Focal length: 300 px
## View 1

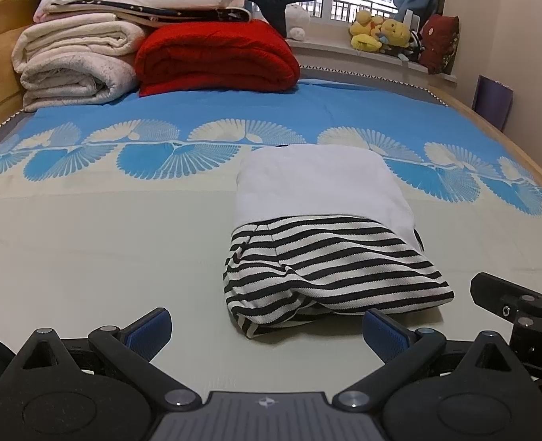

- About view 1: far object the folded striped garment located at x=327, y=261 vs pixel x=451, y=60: pixel x=451, y=60
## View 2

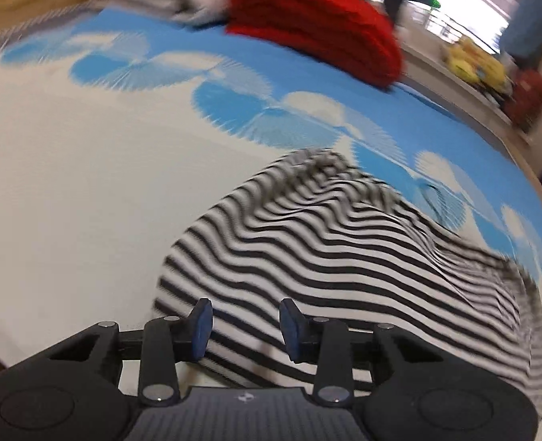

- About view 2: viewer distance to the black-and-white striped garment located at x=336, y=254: 25.7 cm
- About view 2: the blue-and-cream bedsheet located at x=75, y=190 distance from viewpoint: 26.8 cm
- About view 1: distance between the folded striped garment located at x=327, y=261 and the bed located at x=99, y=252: 31.6 cm
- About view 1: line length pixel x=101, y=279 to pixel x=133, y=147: 38.2 cm
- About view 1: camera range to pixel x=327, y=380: 25.4 cm
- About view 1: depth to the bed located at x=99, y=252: 36.9 cm
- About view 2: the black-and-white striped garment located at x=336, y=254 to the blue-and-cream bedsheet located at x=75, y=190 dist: 27.4 cm
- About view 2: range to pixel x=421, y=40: 119.9 cm
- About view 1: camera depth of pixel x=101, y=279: 33.5 cm
